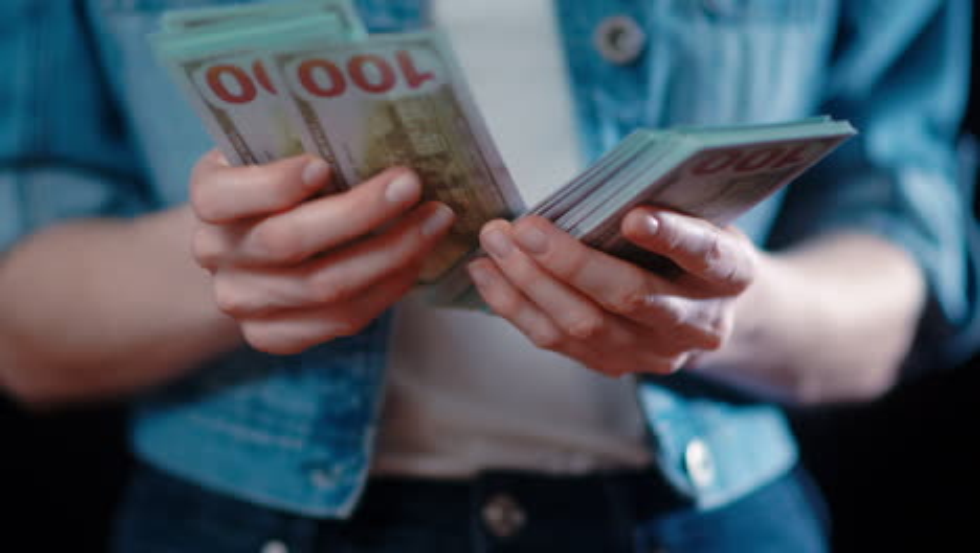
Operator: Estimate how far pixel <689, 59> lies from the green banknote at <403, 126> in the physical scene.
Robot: 209 millimetres
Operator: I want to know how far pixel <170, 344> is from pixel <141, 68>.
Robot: 130 millimetres
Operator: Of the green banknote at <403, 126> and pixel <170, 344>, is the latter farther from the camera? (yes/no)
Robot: yes
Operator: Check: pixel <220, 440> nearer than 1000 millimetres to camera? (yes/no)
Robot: yes
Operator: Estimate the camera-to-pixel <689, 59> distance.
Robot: 575 millimetres
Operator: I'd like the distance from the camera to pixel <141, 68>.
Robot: 557 millimetres
